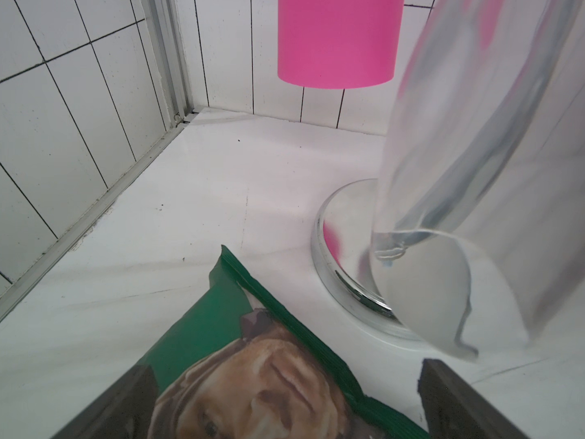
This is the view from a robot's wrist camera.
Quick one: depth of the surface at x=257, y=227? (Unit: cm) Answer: I'd say 26.2 cm.
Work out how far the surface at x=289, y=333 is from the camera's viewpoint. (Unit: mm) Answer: I'd estimate 150 mm.
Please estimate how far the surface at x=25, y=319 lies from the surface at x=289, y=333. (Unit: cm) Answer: Estimated: 19.5 cm.
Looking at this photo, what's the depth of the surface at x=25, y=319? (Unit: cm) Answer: Maybe 18.5 cm.
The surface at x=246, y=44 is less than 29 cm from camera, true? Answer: no
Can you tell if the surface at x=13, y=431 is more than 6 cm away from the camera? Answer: yes
